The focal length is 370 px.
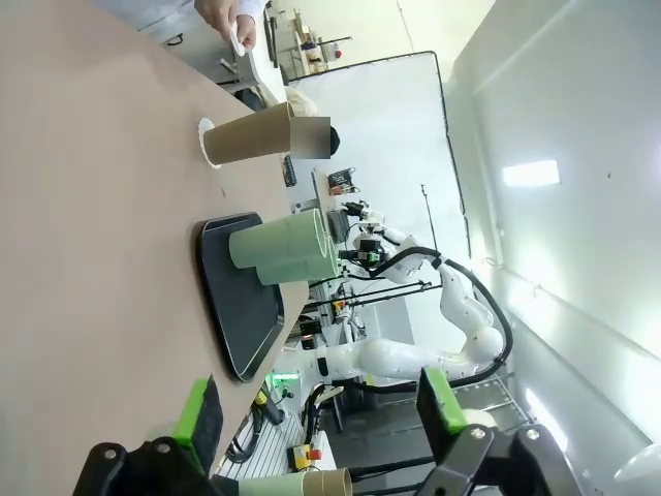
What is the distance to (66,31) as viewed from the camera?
26.5 centimetres

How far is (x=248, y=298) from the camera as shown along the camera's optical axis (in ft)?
2.207

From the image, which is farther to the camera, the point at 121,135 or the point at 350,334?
the point at 350,334

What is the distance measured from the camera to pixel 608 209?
194.4cm

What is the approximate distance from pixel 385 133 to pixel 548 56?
176.6 centimetres

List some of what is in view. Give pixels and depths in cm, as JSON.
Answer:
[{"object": "cups", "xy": [284, 243], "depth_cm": 60.8}]

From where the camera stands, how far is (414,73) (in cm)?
339.3

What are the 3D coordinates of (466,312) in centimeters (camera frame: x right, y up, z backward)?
(43.5, -19.3, -111.9)

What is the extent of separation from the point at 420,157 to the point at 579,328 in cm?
221.7

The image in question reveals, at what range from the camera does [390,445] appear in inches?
147.03

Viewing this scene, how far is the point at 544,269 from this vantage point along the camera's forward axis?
2999 millimetres

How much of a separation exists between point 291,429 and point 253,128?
3.253 feet

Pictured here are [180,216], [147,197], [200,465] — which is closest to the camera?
[200,465]

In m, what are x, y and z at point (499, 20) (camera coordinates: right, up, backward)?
(1.577, 2.134, -2.735)

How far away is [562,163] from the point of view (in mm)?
2423

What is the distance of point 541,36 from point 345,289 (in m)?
2.530

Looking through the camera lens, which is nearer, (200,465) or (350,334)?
(200,465)

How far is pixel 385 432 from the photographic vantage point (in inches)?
157.13
